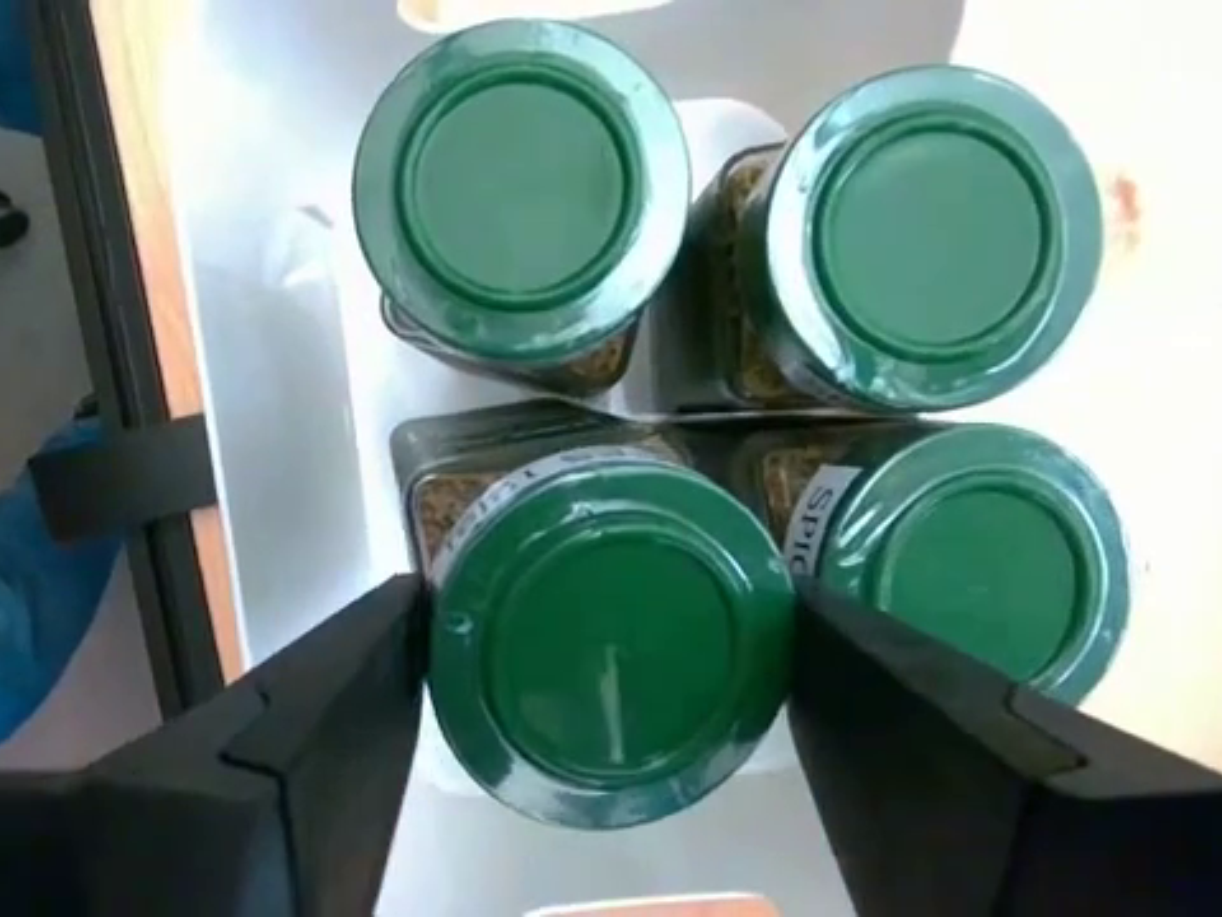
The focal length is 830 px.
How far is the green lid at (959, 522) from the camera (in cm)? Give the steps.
Physical size ~ 3.9 cm
Edge pixels: (869, 476), (1127, 609)
Size in pixels = sqrt((1127 - 869)**2 + (609 - 476)**2) = 290 px
Depth = focal length * physical size / size in pixels = 830 * 3.9 / 290 = 11.2 cm
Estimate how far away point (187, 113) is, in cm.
14.1
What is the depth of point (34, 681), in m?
0.61
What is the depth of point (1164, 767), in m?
0.06
